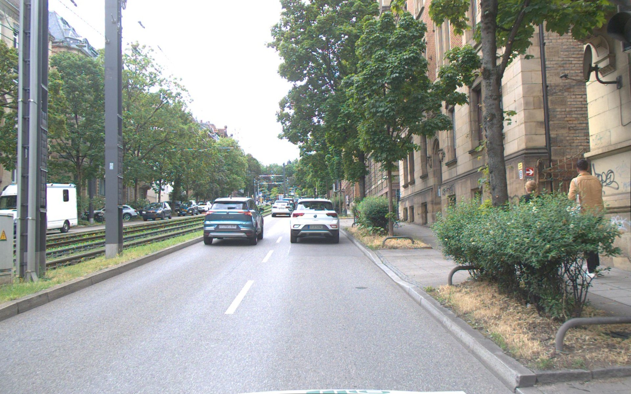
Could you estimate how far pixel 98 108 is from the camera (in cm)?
4013

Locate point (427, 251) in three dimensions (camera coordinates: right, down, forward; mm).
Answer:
(2839, 1468, 14101)

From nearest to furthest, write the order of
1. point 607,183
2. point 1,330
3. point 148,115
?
point 1,330 < point 607,183 < point 148,115

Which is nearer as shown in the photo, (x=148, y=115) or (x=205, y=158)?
(x=148, y=115)

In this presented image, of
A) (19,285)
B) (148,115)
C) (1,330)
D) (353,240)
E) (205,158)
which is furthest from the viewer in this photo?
(205,158)

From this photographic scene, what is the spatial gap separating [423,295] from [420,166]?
17924 mm

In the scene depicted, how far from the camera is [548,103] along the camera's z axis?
1317cm

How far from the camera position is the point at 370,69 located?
49.3 feet

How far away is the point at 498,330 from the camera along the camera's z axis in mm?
5433

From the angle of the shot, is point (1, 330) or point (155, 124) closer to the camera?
point (1, 330)

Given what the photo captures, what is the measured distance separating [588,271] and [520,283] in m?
1.92

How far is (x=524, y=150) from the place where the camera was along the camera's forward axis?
13.3 m

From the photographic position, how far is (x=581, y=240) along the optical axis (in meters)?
4.74

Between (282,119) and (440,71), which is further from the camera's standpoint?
(282,119)

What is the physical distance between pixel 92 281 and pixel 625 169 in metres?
9.53

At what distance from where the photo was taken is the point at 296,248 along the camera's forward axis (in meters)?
17.2

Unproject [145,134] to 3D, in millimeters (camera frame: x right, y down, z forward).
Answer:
(-16698, -5408, 50418)

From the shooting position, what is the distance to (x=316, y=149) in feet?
155

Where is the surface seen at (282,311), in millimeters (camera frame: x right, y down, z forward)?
(-538, 1560, 7388)

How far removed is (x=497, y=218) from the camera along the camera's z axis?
18.3 feet

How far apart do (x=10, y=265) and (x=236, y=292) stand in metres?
3.52

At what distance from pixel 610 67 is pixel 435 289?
5.02m

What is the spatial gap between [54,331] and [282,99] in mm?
19192
